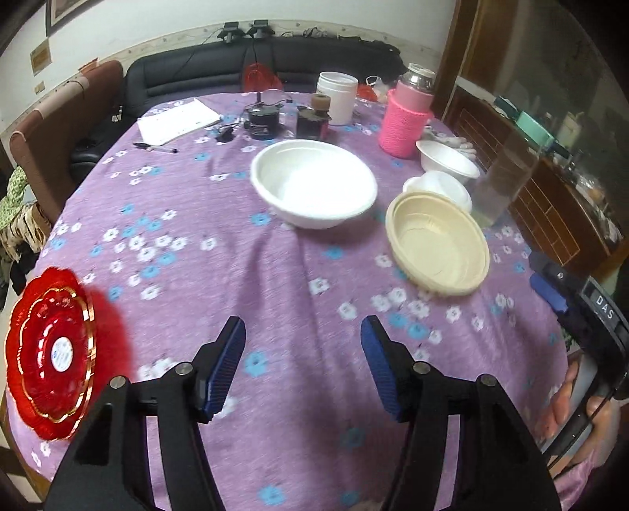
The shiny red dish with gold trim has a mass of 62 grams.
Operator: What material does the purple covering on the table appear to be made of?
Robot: Floral-patterned fabric
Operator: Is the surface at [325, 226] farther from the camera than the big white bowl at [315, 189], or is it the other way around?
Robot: The big white bowl at [315, 189].
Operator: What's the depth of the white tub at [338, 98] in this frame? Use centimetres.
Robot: 40.2 centimeters.
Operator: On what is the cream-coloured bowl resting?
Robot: The cream-coloured bowl is resting on the table covered with a purple floral cloth.
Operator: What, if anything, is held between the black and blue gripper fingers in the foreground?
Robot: The gripper fingers are not holding anything.
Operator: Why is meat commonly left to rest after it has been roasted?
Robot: Resting allows the meat to retain more of its juices when it is carved.
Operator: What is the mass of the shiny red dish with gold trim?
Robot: The shiny red dish with gold trim has a mass of 62 grams.
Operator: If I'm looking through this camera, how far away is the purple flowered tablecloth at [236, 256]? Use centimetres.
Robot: 25.9 centimeters.
